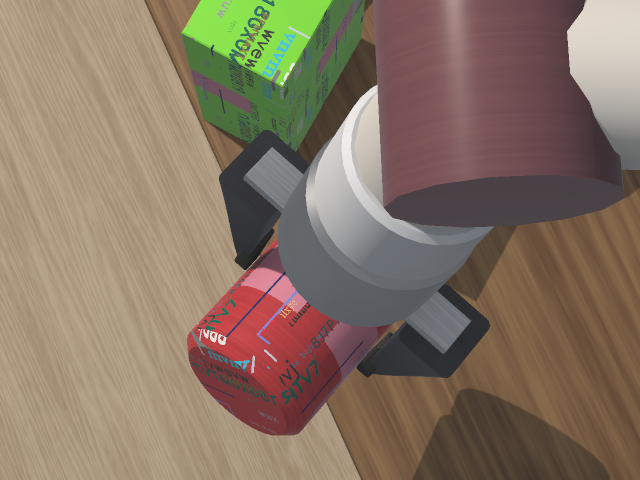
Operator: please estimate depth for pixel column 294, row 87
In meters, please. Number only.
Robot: 0.89
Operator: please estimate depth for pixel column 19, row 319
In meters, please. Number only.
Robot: 1.84
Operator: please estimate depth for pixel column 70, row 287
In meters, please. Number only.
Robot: 1.84
